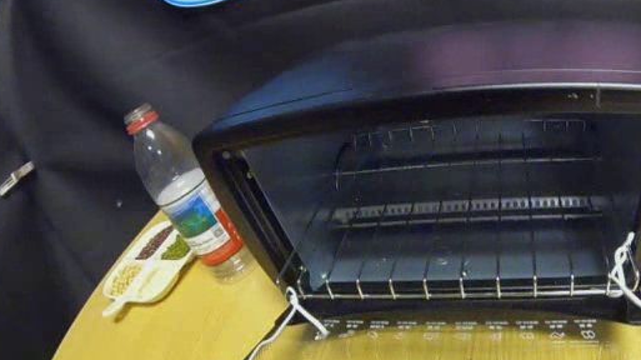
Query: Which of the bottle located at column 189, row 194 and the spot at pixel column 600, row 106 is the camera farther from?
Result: the bottle located at column 189, row 194
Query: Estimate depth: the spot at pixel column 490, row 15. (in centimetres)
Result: about 50.7 cm
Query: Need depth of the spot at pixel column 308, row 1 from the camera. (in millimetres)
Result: about 566 mm
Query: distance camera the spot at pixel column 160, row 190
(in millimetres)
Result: about 352 mm
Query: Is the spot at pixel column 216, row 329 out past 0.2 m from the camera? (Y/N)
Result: Y
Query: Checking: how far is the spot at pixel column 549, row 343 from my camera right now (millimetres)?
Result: about 210 mm
